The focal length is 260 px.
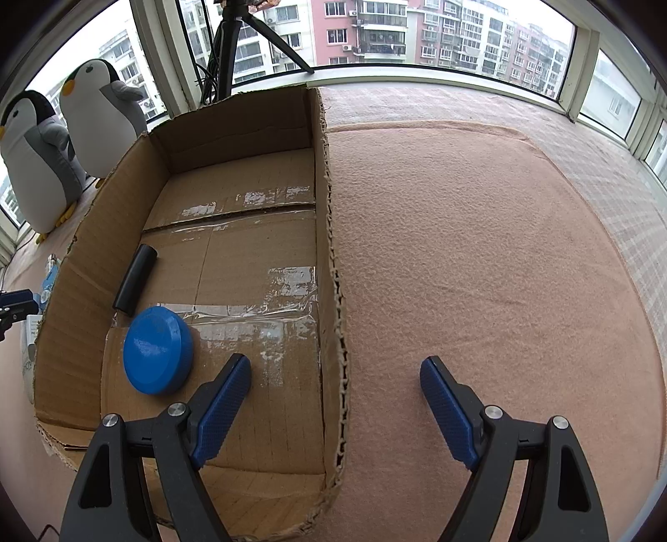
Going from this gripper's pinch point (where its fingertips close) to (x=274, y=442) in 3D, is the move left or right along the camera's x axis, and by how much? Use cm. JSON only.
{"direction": "left", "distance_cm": 2.4}

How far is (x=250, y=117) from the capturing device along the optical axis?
153 mm

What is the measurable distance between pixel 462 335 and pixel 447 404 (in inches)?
1.69

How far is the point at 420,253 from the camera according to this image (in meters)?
0.13

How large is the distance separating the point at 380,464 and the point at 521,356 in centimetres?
8.5

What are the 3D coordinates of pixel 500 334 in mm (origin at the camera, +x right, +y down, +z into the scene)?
(84, 22, 107)

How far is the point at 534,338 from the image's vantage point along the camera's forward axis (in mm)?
103

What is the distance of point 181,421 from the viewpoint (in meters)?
0.06

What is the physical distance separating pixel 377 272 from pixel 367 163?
9.5 centimetres

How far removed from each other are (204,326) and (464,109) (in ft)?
1.11

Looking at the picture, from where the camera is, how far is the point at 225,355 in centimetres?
11.0

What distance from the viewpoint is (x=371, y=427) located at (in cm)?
9.5

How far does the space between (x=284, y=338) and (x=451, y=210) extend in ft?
0.41

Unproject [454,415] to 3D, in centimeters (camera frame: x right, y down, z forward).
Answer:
(4.1, 4.2, 7.1)

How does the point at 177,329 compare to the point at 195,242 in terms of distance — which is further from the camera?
the point at 195,242

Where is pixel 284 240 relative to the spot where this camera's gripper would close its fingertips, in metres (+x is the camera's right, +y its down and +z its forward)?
(-0.026, -0.063, 0.010)

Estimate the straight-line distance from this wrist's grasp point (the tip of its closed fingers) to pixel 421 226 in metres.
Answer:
0.09

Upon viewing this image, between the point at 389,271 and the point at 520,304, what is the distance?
7.6cm

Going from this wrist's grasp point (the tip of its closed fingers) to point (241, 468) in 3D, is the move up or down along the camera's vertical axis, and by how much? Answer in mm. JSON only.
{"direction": "down", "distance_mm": 40}

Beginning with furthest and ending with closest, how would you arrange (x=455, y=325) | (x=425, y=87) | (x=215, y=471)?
1. (x=425, y=87)
2. (x=455, y=325)
3. (x=215, y=471)

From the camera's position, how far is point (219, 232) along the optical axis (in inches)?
5.78

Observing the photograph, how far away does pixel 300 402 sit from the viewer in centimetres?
9.8

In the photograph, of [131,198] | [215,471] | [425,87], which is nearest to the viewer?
[215,471]

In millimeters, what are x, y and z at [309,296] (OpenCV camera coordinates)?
(-10, 3, 122)

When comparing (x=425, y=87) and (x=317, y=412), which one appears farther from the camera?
(x=425, y=87)

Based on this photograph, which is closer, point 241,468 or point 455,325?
point 241,468

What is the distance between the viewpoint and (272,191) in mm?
159
